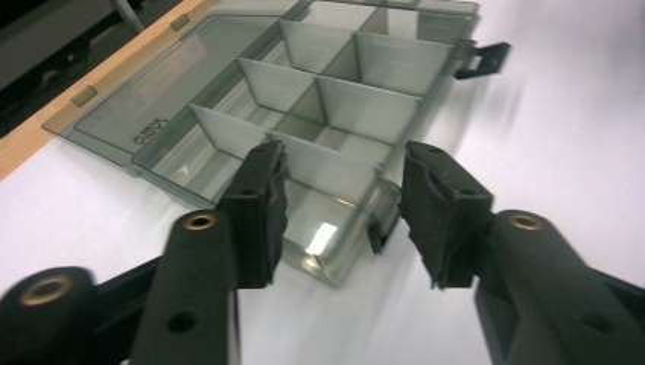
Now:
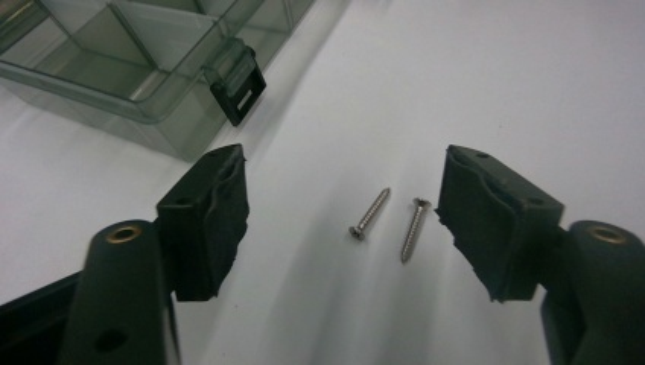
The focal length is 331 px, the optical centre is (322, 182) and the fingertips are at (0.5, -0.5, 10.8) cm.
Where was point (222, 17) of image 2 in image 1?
[381, 164]
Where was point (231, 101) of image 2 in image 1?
[380, 234]
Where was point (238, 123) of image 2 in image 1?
[378, 250]
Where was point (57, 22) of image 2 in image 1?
[206, 132]
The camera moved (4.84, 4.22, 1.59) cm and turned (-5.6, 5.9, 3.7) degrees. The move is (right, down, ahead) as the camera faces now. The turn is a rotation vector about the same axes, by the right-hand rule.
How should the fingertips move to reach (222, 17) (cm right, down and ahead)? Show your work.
In image 1: (381, 164)
Lens distortion: small
With the camera's turn undone = (381, 164) rotated by (5.6, -5.9, -3.7) degrees = (344, 129)
Parallax in x = 344 - 222 = 122 px
Pixels from centre = 344 - 322 = 22 px
Depth = (focal length * move right - pixels from centre * move ahead) / parallax = (331 * 4.84 - 22 * 1.59) / 122 = (1602.04 - 34.98) / 122 = 1567.06 / 122 = 12.8 cm
Right of the camera = (x - centre x) * depth / focal length = (222 - 322) * 12.8 / 331 = -3.9 cm
Down from the camera = (y - centre y) * depth / focal length = (17 - 182) * 12.8 / 331 = -6.4 cm
Offset = (right, down, depth) - fingertips = (-3.9, -6.4, 12.8) - (0.5, -0.5, 10.8) = (-4.4, -5.9, 2.0) cm
Is that point where the fingertips would close? no
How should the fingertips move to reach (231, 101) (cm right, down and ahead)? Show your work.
In image 1: (380, 234)
Lens distortion: small
With the camera's turn undone = (380, 234) rotated by (5.6, -5.9, -3.7) degrees = (347, 198)
Parallax in x = 347 - 231 = 116 px
Pixels from centre = 347 - 322 = 25 px
Depth = (focal length * move right - pixels from centre * move ahead) / parallax = (331 * 4.84 - 25 * 1.59) / 116 = (1602.04 - 39.75) / 116 = 1562.29 / 116 = 13.5 cm
Right of the camera = (x - centre x) * depth / focal length = (231 - 322) * 13.5 / 331 = -3.7 cm
Down from the camera = (y - centre y) * depth / focal length = (101 - 182) * 13.5 / 331 = -3.3 cm
Offset = (right, down, depth) - fingertips = (-3.7, -3.3, 13.5) - (0.5, -0.5, 10.8) = (-4.2, -2.8, 2.7) cm
Is that point where the fingertips would close? no
